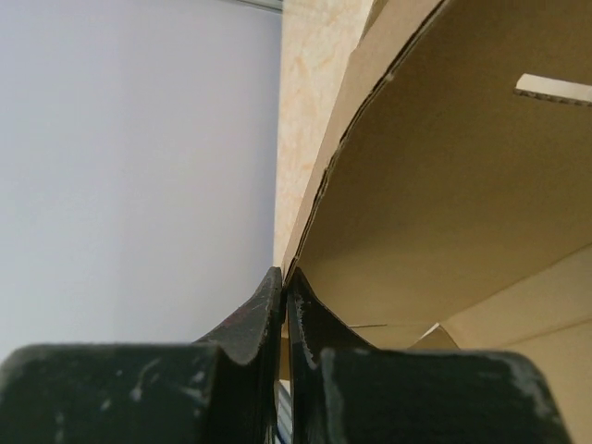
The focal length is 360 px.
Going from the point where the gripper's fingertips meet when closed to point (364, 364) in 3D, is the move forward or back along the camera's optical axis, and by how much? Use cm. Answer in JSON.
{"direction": "back", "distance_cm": 11.6}

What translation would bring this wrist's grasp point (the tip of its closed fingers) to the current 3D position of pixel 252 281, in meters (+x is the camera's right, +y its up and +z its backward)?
(-0.083, -0.094, -0.584)

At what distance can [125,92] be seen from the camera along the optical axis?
618 mm

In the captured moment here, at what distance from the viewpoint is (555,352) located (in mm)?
206

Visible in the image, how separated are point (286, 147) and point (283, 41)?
201mm

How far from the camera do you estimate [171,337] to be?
68.5cm

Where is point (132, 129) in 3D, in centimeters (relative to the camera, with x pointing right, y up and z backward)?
(-28.4, 16.7, -62.7)

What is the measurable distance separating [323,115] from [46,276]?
52.3 cm

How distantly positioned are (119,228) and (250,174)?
0.255m

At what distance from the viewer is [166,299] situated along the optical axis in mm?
676

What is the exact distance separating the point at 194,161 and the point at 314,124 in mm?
262

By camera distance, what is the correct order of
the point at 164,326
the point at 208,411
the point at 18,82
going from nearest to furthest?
the point at 208,411 < the point at 18,82 < the point at 164,326

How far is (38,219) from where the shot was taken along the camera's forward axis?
0.589 meters

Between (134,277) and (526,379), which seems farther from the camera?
(134,277)

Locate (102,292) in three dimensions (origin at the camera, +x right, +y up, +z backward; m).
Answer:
(-0.341, -0.119, -0.634)

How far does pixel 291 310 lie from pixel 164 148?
0.618 metres

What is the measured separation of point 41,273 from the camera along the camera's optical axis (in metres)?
0.597

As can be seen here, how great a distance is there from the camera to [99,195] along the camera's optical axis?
0.618 m

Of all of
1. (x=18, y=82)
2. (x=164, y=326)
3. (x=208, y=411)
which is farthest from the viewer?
(x=164, y=326)

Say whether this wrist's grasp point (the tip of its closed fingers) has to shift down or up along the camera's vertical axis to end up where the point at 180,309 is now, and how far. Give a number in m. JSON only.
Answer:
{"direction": "down", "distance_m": 0.140}

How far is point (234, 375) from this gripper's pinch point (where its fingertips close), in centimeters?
11.1

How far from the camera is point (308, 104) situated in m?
0.545

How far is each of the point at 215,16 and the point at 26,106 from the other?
353mm

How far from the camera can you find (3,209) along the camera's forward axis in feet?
1.871

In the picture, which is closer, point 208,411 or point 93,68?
point 208,411

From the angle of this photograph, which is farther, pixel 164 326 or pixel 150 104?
pixel 164 326

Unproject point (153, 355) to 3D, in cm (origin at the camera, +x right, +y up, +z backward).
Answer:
(-1.3, -1.2, -3.3)
